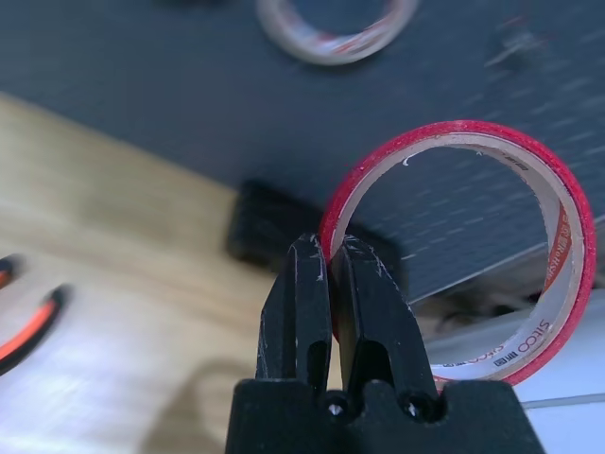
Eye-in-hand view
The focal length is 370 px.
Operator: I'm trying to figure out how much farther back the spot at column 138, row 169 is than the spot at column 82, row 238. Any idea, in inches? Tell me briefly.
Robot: Depth difference is 1.9 inches.
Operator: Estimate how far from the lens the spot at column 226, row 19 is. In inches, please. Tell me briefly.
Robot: 9.4 inches.
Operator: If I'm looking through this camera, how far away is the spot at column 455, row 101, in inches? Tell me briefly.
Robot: Maybe 10.8 inches.
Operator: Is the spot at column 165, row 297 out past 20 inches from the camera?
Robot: no
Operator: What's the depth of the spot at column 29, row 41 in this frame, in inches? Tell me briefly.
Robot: Depth: 10.5 inches.
